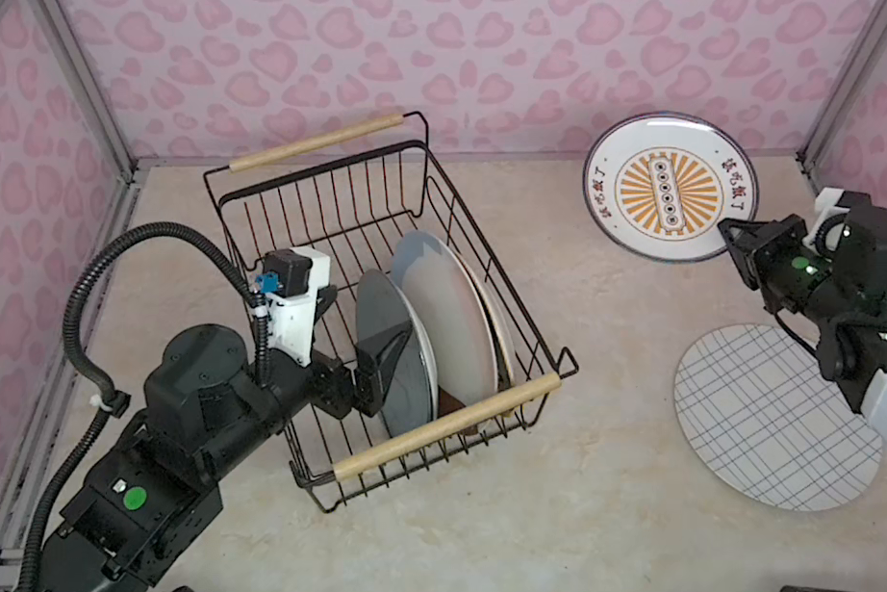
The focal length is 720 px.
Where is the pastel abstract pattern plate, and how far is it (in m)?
(451, 300), 0.814 m
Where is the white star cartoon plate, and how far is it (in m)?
(501, 354), 0.784 m
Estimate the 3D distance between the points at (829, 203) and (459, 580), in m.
0.577
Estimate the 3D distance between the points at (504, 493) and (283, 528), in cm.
26.6
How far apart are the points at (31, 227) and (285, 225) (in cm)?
34.9
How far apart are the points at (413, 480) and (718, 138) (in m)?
0.551
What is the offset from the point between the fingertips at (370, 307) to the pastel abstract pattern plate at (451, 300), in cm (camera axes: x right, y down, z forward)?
8.0, 0.9, 13.4
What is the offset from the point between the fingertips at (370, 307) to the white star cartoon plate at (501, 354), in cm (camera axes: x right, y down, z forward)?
13.4, 6.4, 10.5
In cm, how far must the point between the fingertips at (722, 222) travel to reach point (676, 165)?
9.0
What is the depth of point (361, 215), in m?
1.115
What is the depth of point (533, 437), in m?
0.915
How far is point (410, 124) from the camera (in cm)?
101.6
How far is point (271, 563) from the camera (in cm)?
82.5
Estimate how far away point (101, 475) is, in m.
0.503
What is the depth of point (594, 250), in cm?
110.9
